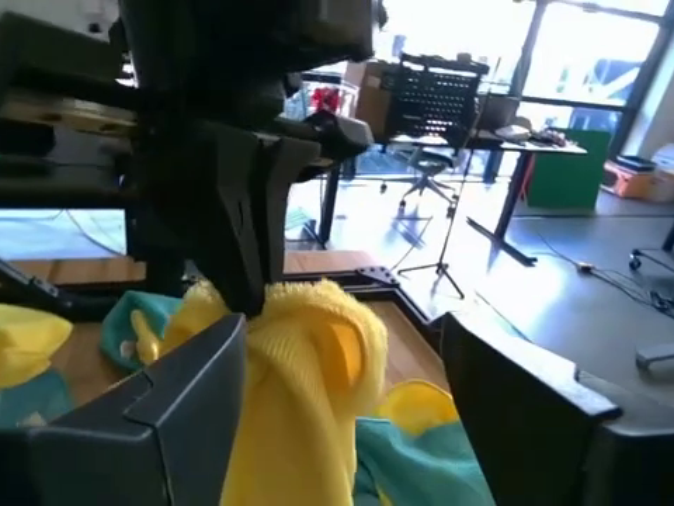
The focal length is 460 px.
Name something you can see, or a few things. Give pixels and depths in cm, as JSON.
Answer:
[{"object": "hanging yellow towel", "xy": [299, 366], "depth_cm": 17.0}]

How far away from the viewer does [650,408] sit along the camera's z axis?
6.5cm

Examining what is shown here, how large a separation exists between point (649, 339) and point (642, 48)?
3501 mm

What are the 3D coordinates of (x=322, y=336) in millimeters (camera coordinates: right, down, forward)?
(-6, 33, 178)

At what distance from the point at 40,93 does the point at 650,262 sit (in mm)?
4350

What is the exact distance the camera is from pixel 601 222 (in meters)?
4.38

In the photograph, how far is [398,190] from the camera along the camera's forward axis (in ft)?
13.79

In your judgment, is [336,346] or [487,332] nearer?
[487,332]

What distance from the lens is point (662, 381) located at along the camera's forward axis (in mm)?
2355

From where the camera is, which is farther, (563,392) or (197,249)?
(197,249)

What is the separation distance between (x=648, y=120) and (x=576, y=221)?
1.73m

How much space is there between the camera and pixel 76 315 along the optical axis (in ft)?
1.95

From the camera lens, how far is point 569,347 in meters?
2.48

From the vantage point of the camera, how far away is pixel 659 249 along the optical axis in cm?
388.5

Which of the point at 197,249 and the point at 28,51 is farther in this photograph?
the point at 197,249

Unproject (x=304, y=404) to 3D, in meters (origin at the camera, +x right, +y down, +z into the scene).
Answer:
(-0.012, 0.056, 0.168)

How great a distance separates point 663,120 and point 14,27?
617.2cm

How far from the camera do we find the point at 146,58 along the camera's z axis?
17.5cm
